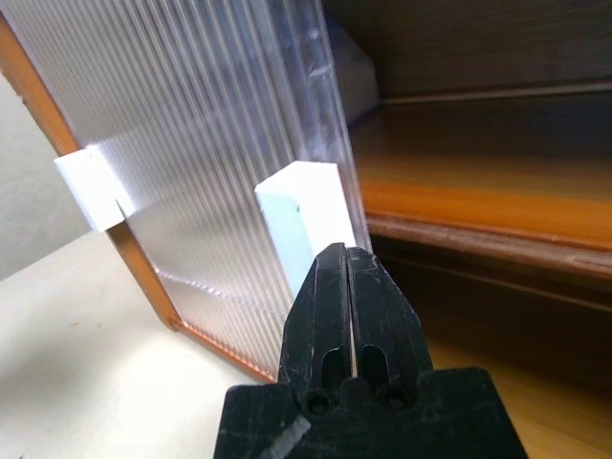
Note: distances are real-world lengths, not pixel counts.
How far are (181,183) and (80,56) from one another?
92 mm

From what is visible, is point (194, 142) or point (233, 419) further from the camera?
point (194, 142)

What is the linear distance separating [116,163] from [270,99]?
0.153m

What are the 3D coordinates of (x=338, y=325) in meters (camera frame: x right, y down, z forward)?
(0.008, 0.020, 0.080)

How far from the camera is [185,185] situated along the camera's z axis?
0.674ft

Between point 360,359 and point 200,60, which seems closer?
point 360,359

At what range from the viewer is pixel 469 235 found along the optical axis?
0.160 meters

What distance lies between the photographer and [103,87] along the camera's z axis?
209mm

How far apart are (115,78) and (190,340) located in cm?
23.4

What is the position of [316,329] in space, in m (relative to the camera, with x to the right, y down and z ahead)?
(0.003, 0.021, 0.080)

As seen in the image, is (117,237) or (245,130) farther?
(117,237)

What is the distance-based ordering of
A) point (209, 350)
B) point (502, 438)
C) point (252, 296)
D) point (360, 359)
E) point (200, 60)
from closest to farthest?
point (502, 438) < point (360, 359) < point (200, 60) < point (252, 296) < point (209, 350)

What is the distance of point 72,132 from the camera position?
23.8 centimetres

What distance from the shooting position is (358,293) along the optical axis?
0.089 meters

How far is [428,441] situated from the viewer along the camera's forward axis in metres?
0.056

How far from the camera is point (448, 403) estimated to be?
61 mm

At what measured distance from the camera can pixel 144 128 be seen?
7.87 inches

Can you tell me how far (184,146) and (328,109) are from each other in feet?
0.282

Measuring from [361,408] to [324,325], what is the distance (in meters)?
0.021

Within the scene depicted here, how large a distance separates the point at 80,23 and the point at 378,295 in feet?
0.676

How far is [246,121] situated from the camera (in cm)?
14.8

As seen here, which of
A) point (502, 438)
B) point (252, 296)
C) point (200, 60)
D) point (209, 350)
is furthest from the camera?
point (209, 350)

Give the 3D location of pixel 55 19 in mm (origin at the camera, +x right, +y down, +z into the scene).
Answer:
(-134, -116, 201)
